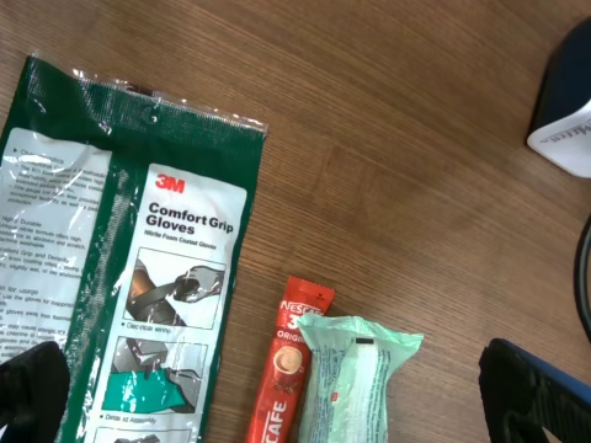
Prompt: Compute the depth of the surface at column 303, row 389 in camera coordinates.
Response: approx. 244 millimeters

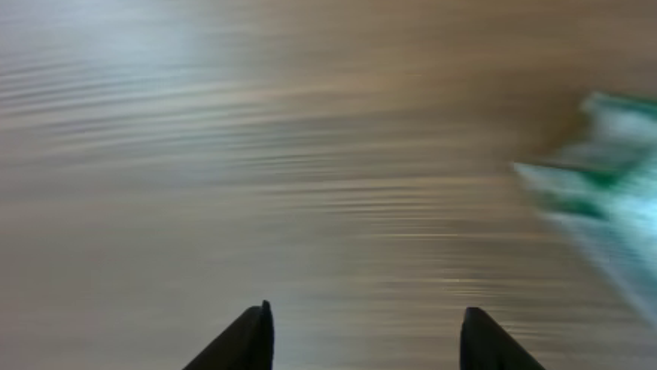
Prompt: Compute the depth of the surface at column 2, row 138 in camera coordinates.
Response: approx. 164 millimeters

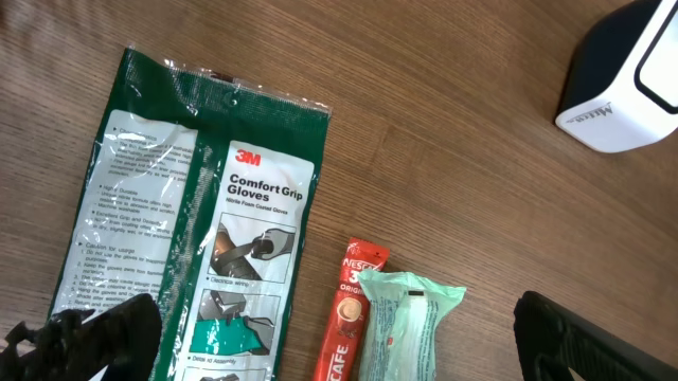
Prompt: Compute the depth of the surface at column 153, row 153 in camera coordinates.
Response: approx. 205 millimeters

